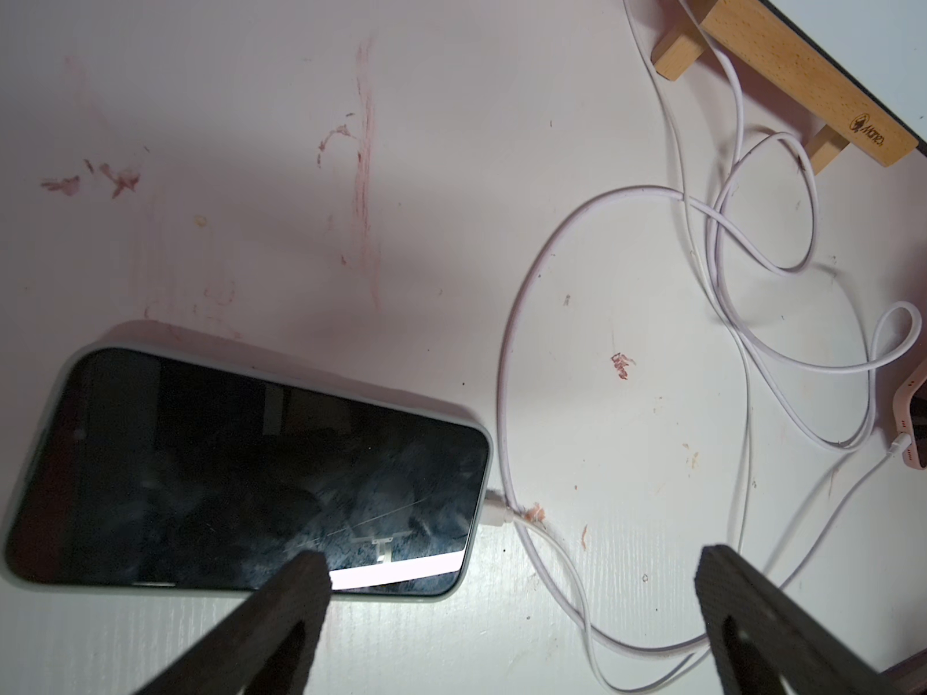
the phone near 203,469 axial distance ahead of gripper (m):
0.040
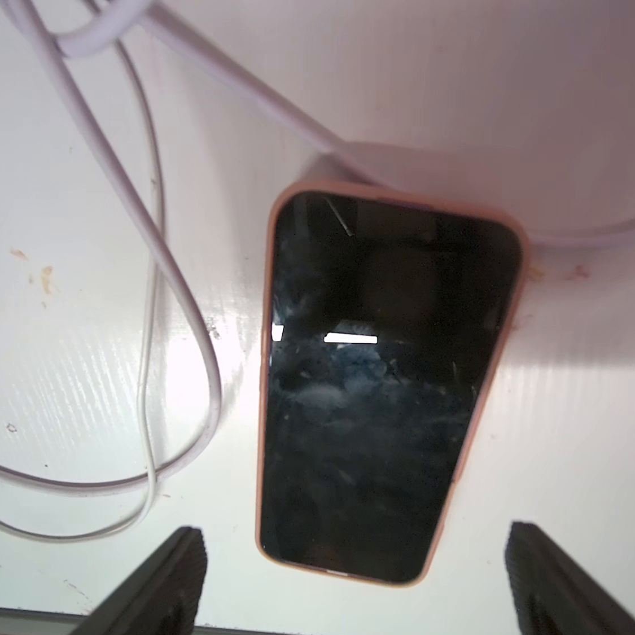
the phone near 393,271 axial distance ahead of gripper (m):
0.045
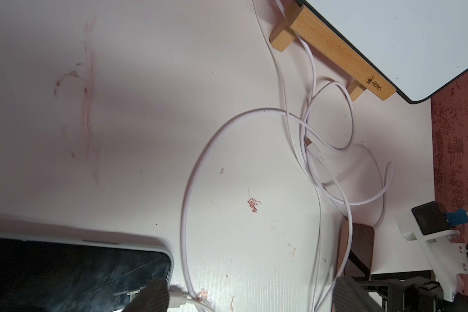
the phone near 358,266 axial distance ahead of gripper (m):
0.152
